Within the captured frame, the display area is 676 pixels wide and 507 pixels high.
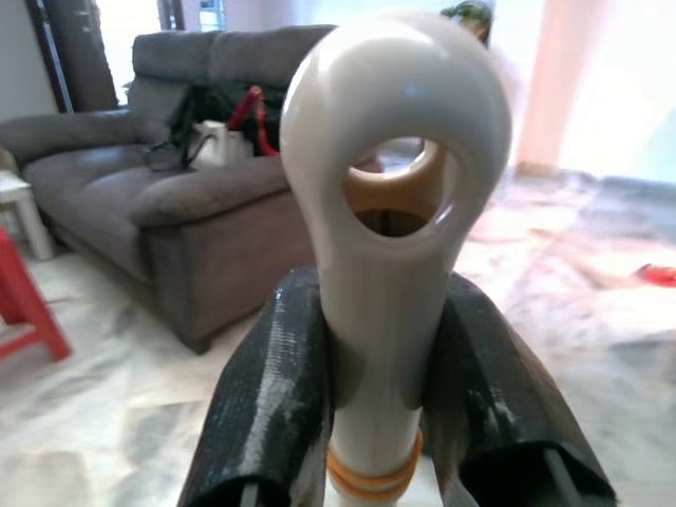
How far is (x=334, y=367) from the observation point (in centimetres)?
7.5

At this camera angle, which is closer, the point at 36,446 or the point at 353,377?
the point at 353,377

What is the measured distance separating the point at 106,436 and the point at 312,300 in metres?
1.168

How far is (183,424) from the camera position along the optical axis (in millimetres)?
1041

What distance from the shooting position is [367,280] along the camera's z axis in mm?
64

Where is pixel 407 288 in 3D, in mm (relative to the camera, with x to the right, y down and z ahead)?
(10, 5, 64)

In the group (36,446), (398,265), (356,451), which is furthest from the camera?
(36,446)

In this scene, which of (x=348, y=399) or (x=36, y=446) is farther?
(x=36, y=446)

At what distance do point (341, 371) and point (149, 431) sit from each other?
3.708 feet

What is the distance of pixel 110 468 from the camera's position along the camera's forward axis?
944 millimetres

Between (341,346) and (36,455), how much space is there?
3.979ft

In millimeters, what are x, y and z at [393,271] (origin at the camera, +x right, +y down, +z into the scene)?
(8, 3, 62)

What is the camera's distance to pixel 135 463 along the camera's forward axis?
956 mm

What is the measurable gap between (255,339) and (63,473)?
3.763ft

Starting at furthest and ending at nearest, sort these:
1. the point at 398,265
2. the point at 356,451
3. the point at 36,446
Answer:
the point at 36,446 → the point at 356,451 → the point at 398,265

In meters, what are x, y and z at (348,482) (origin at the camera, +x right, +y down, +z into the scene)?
(0.002, 0.051, 0.095)

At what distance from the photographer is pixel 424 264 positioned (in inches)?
2.48

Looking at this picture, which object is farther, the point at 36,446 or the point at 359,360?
the point at 36,446

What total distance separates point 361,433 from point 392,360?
0.025 metres

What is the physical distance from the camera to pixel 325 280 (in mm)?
69

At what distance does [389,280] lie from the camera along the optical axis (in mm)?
63

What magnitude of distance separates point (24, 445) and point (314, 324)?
125.3 cm

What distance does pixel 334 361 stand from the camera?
7.5cm
